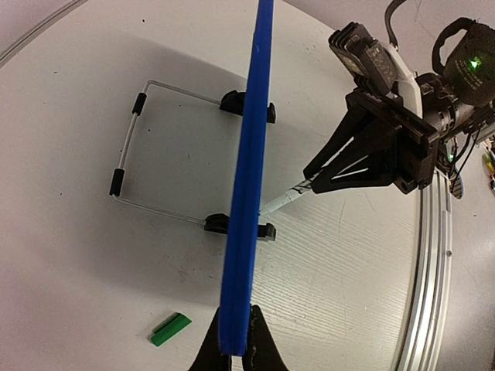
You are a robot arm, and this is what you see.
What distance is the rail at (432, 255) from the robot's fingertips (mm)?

408 mm

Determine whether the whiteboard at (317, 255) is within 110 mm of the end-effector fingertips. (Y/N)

N

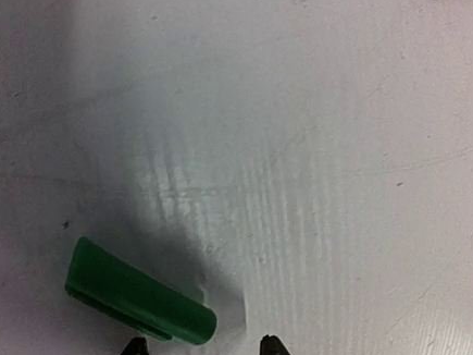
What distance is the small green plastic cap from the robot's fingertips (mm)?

29 mm

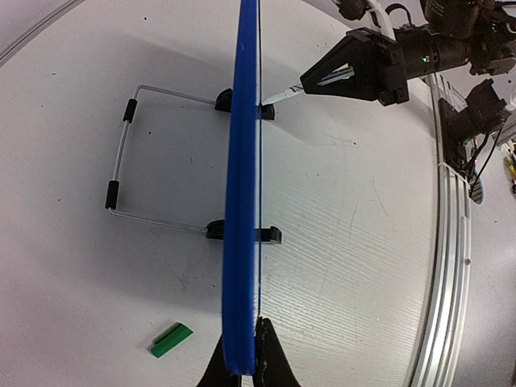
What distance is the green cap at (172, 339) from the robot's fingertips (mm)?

162 mm

